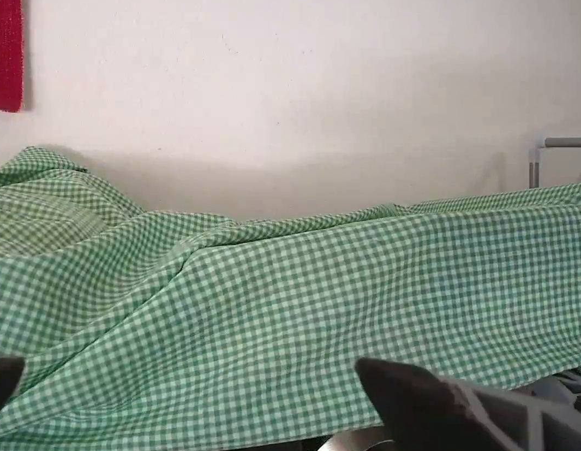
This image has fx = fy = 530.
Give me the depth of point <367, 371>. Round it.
11 centimeters
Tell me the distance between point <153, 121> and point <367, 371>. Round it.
57 centimeters
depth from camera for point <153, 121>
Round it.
63 centimeters
